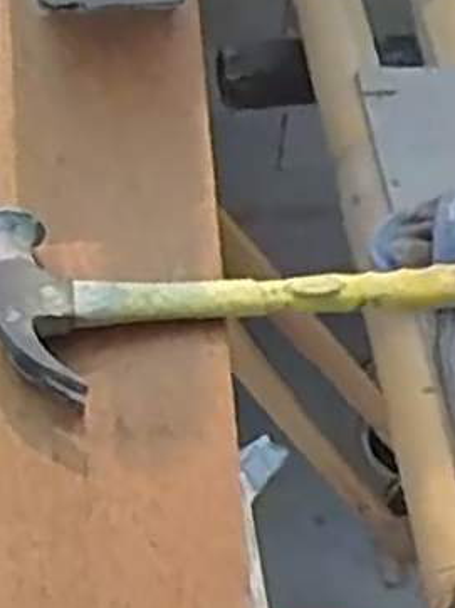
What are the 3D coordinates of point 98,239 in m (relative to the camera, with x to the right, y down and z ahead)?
(-0.074, -0.036, 0.626)

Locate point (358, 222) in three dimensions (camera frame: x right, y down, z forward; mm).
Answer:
(128, -78, 1079)

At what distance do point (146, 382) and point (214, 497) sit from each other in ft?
0.250

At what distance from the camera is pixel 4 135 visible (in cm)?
65.6

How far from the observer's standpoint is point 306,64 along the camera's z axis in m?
1.299

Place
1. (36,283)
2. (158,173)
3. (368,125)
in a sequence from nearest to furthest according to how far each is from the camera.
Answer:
(36,283) → (158,173) → (368,125)

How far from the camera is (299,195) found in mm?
2564

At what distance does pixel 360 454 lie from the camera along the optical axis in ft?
7.726

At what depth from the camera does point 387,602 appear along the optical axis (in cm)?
254.1

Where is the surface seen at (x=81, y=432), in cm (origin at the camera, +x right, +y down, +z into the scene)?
(-7.5, 6.6, 55.4)

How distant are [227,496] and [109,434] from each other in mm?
70

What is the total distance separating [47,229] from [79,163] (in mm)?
55

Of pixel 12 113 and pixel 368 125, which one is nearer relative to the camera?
pixel 12 113

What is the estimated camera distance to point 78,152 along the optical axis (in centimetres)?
66.2

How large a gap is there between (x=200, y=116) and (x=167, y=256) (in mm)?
101

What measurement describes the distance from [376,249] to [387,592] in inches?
68.81

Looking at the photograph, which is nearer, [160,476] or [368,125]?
[160,476]

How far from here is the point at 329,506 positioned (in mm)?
2606

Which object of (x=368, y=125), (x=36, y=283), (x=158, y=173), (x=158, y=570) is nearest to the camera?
(x=158, y=570)

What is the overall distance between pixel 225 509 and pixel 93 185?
0.718 ft

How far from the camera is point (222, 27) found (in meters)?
1.294

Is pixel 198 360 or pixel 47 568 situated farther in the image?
pixel 198 360

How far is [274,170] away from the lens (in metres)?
2.511
